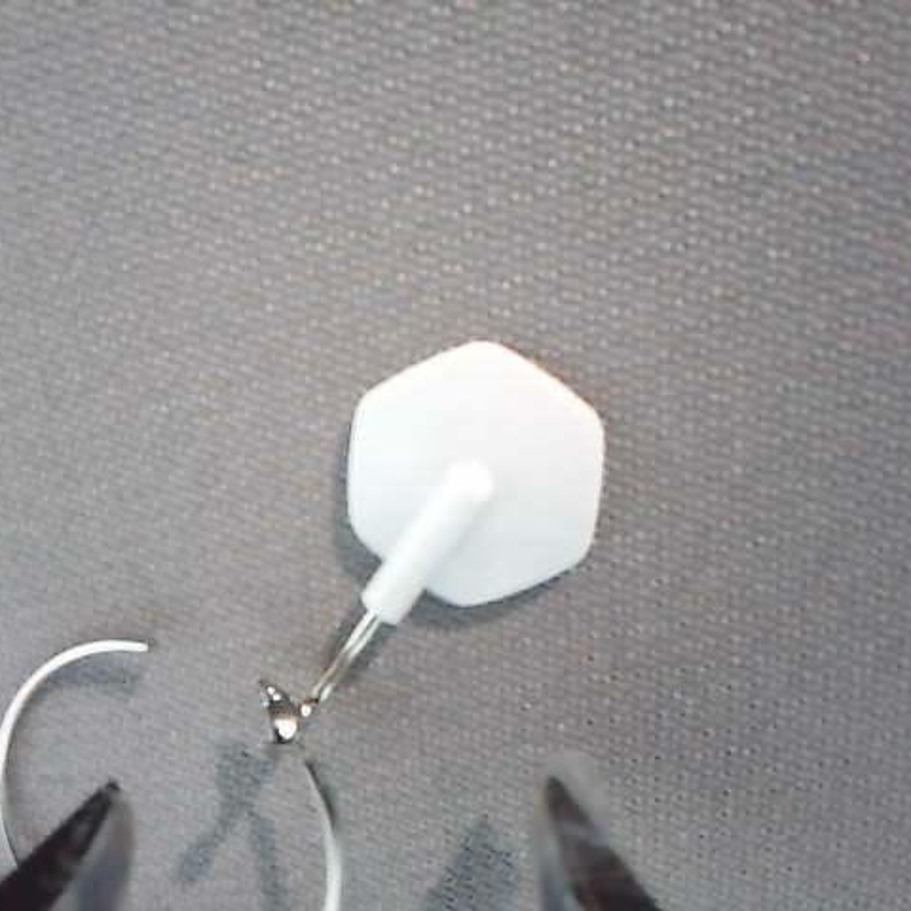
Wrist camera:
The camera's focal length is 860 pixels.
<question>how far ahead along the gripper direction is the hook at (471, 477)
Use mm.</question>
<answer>20mm from the fingertips.</answer>
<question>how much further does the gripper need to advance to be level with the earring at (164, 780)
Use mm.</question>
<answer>Estimated 13mm.</answer>
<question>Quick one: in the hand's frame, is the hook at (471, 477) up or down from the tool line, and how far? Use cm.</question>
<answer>Go 2.8cm up.</answer>
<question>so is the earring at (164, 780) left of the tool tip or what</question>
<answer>Yep.</answer>
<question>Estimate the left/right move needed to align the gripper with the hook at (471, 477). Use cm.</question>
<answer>1.4cm right, approximately.</answer>
